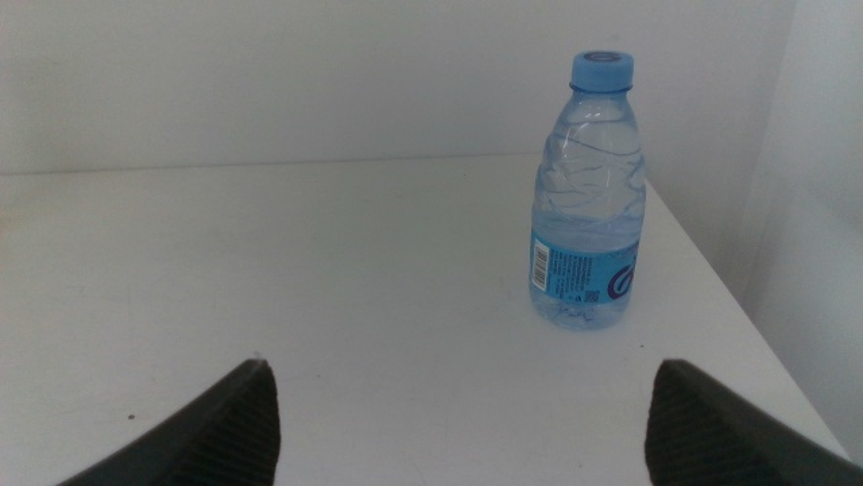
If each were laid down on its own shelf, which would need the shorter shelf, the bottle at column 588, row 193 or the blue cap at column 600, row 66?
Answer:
The blue cap
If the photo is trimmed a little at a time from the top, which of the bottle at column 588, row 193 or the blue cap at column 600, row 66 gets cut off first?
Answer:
The blue cap
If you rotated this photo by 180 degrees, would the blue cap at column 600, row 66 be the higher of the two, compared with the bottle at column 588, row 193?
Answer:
No
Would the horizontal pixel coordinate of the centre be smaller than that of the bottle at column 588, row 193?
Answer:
Yes
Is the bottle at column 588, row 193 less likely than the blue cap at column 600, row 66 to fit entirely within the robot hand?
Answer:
Yes
